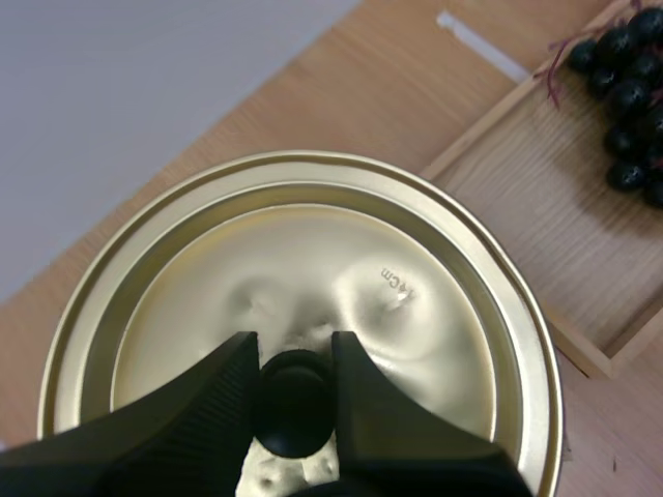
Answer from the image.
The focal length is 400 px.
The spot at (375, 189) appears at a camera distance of 14cm.
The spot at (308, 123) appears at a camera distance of 31cm.
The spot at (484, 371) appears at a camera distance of 14cm.
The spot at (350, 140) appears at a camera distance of 30cm.
